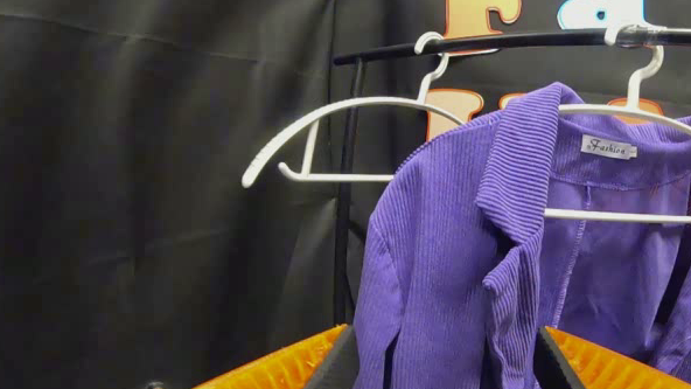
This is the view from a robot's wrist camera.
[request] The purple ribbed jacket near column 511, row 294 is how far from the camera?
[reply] The depth of the purple ribbed jacket near column 511, row 294 is 21.4 cm.
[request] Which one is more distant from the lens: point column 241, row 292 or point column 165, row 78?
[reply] Of point column 241, row 292 and point column 165, row 78, the more distant from the viewpoint is point column 241, row 292.
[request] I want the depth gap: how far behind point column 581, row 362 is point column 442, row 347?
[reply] The depth of point column 442, row 347 exceeds that of point column 581, row 362 by 14.2 cm.
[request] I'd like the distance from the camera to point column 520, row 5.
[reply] The estimated depth of point column 520, row 5 from the camera is 74.6 cm.
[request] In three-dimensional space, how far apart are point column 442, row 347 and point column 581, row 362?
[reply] The distance from point column 442, row 347 to point column 581, row 362 is 15.3 cm.
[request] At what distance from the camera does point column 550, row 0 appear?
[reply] The distance between the camera and point column 550, row 0 comes out to 70.2 cm.
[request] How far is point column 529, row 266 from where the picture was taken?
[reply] The camera sees point column 529, row 266 at a depth of 22.0 cm.
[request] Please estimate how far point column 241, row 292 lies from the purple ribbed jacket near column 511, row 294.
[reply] The estimated distance from the purple ribbed jacket near column 511, row 294 to point column 241, row 292 is 73.9 cm.
